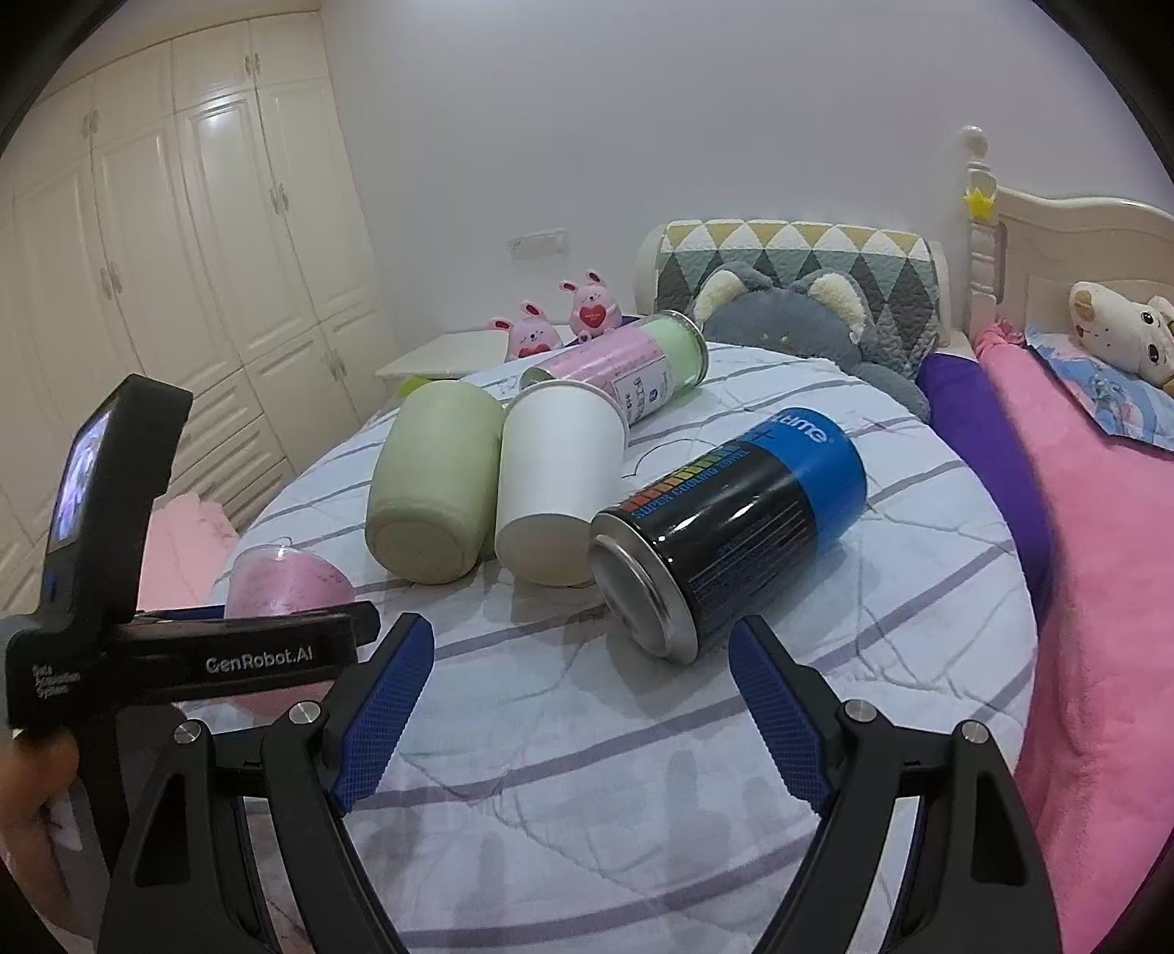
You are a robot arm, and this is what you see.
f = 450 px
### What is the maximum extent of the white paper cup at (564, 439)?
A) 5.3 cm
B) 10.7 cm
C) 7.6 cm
B

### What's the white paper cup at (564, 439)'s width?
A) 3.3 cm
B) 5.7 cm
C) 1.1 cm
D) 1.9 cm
B

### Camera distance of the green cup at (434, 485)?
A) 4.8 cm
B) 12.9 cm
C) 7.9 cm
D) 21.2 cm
D

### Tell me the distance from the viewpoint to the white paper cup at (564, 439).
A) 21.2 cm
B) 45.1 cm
A

